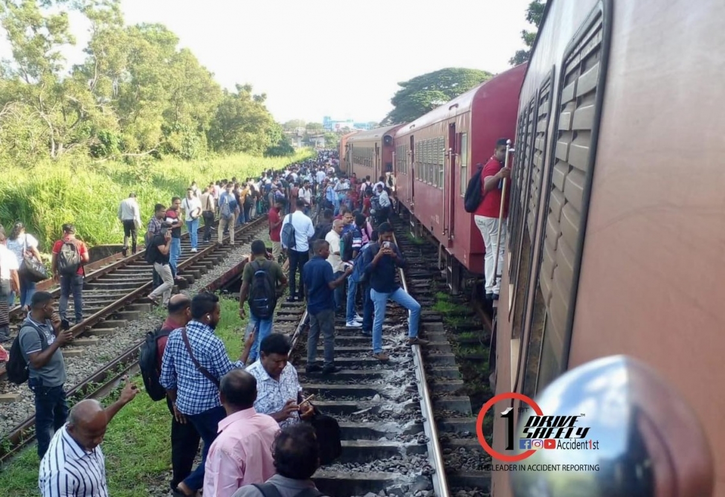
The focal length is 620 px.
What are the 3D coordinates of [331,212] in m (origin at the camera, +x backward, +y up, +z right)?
(-10.54, 0.61, -0.53)

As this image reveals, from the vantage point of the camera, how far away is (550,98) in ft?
9.87

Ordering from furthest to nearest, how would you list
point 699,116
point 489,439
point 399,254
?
1. point 399,254
2. point 489,439
3. point 699,116

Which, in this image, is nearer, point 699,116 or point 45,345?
point 699,116

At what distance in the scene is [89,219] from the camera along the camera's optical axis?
16984mm

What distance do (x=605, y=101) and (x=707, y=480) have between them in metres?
1.19

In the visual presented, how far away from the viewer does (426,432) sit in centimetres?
568

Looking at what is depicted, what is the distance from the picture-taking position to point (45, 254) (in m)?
15.5

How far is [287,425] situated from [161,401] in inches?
183

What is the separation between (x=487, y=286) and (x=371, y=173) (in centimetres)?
1963

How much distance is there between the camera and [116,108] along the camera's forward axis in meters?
32.0

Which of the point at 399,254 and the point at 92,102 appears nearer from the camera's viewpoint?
the point at 399,254

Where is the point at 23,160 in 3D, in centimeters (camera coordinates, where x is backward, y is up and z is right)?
(-2005, 281, -1089)

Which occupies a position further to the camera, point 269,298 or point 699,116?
point 269,298

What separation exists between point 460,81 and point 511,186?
6062 cm

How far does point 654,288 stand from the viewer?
3.51ft

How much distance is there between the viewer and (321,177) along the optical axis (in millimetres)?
24906

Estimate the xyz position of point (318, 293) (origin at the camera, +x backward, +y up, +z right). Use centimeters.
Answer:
(-692, -50, -49)

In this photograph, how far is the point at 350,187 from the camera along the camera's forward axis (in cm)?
1819

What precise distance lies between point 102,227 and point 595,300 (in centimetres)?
1744

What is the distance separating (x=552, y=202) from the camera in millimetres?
2523

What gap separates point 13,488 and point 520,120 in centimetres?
584

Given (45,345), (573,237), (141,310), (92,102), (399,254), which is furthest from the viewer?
(92,102)
